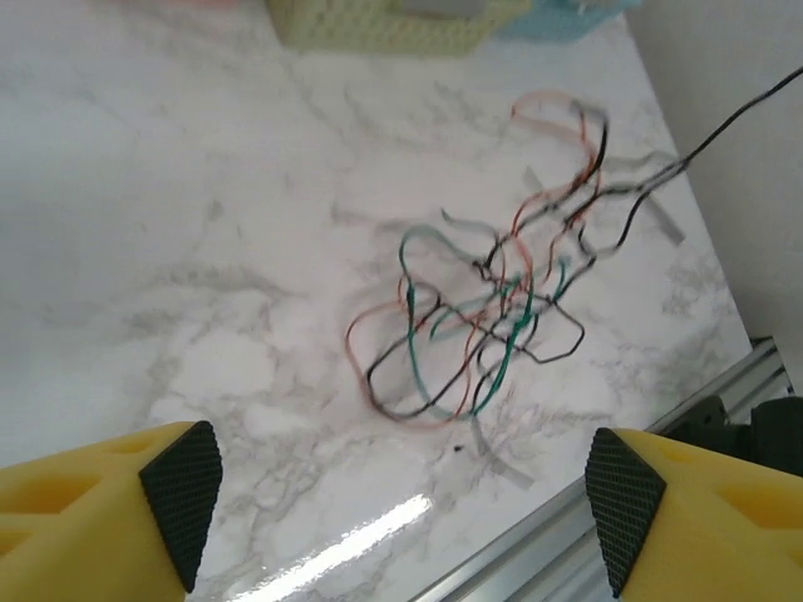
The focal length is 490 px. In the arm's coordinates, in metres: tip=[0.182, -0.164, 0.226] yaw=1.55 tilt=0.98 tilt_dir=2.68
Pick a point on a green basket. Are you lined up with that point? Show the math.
Green basket: at (364, 25)
Going straight down, the gripper lands at: (195, 460)
Error right in the picture ≈ 0.065 m
Error up in the picture ≈ 0.309 m
Picture right, in the arm's axes = (cos(yaw), sin(yaw)) = (cos(1.55), sin(1.55)) = (0.021, 1.000)
Picture up, in the arm's axes = (-sin(yaw), cos(yaw)) = (-1.000, 0.021)
Move = error right * picture right + error up * picture up = 0.065 * (0.021, 1.000) + 0.309 * (-1.000, 0.021) = (-0.308, 0.071) m
New position = tip + move = (0.182, -0.164) + (-0.308, 0.071) = (-0.126, -0.093) m
Length of the move = sqrt((-0.308)^2 + 0.071^2) = 0.316 m
Lined up (within 0.02 m)? 0.316 >= 0.02, so no
